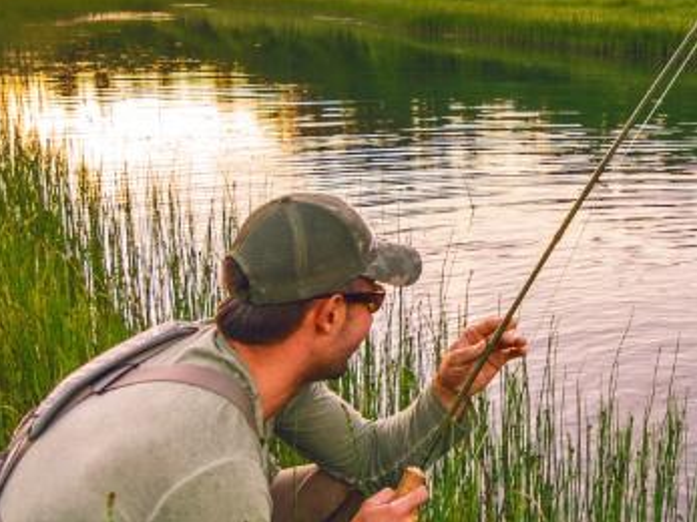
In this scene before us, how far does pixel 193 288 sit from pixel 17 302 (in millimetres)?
1943

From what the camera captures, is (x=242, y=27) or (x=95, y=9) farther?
(x=95, y=9)

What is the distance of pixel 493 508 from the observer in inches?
175

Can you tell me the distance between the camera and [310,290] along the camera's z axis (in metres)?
2.81

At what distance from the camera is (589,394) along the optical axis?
7483mm

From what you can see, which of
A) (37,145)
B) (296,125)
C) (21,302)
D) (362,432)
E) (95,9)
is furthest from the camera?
(95,9)

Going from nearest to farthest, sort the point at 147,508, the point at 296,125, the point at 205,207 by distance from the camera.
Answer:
the point at 147,508 < the point at 205,207 < the point at 296,125

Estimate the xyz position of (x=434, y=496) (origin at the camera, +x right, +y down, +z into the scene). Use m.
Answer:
(0.30, 0.81, 4.20)

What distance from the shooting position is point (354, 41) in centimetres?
3622

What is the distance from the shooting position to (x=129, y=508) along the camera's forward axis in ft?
8.21

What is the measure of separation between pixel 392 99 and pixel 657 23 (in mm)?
9994

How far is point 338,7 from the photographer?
5508 centimetres

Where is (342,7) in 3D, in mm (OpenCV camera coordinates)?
(-274, -11456, 54947)

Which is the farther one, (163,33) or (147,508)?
(163,33)

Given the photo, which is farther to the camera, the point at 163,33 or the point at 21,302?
the point at 163,33

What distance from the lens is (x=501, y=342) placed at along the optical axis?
3597 mm

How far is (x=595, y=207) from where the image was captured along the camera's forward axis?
13.0 m

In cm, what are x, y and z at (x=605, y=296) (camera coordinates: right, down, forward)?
(205, 28, 968)

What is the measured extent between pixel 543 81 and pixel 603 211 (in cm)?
1293

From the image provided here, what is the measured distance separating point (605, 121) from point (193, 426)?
1720 cm

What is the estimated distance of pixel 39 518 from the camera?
253 centimetres

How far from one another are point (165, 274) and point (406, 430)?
507 centimetres

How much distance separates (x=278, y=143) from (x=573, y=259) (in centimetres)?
731
